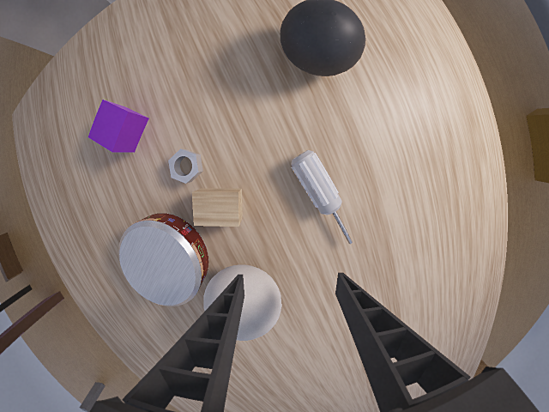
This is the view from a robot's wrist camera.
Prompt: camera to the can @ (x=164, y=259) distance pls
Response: 16.4 centimeters

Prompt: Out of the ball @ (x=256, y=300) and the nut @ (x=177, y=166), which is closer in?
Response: The ball

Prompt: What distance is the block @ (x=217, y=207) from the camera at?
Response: 16.7 centimeters

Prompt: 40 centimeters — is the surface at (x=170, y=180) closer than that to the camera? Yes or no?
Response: Yes

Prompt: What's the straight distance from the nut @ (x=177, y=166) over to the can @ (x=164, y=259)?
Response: 8.0 centimeters

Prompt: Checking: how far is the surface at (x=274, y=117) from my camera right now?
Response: 17.8 centimeters

